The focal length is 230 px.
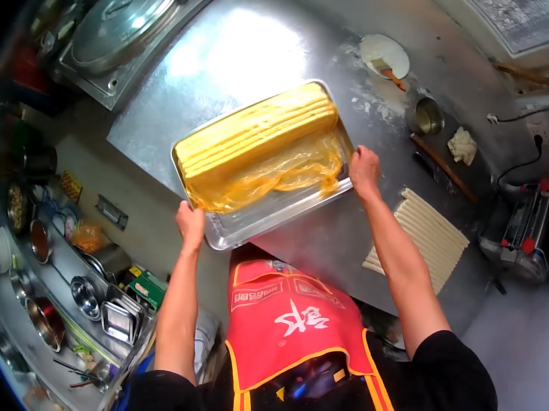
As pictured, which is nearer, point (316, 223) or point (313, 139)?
point (313, 139)

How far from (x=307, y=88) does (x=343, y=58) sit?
0.203 metres

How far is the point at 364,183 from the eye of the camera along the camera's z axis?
1.664ft

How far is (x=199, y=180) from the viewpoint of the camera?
58.8 cm

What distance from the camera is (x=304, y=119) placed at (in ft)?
1.869

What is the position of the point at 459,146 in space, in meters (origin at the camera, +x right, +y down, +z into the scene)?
(0.643, -0.217, 0.597)

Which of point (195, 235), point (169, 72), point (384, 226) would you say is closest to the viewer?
point (384, 226)

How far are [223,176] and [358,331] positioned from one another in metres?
0.486

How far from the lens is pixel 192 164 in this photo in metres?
0.567

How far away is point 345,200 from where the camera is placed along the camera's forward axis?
0.826 m

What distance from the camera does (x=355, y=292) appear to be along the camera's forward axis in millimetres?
705

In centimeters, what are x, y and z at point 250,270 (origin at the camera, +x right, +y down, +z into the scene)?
(-6.8, 17.7, 60.8)

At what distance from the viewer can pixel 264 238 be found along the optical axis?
0.684 meters

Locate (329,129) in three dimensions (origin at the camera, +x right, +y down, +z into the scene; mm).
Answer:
(150, -218, 611)

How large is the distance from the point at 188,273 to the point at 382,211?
1.468 feet

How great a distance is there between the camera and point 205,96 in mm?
616

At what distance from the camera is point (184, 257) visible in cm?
48.3

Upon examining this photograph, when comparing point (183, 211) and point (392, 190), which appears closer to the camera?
point (183, 211)

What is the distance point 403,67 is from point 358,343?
762 mm

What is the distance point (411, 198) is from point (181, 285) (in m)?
0.704

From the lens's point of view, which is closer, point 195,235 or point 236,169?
point 195,235

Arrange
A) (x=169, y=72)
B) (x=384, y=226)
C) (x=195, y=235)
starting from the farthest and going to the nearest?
1. (x=169, y=72)
2. (x=195, y=235)
3. (x=384, y=226)

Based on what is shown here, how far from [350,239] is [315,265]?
13.8 centimetres
